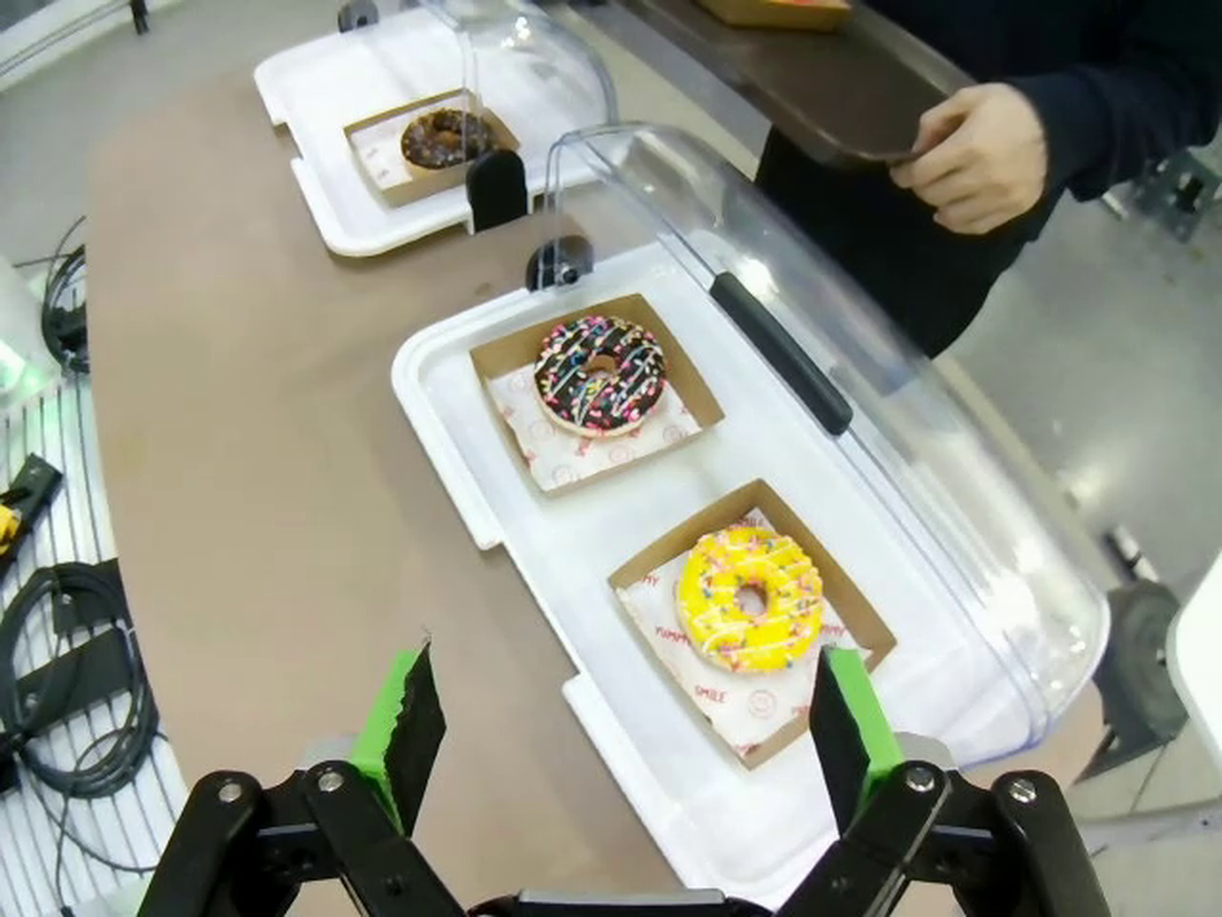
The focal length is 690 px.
If you crop this photo a little at a time from the bottom edge, which of the sprinkled donut located at (600, 367) or the yellow donut located at (739, 558) gets cut off first?
the yellow donut
If you slide a card upward over the picture from the bottom, which of the sprinkled donut located at (600, 367) or the yellow donut located at (739, 558) disappears sooner?
the yellow donut
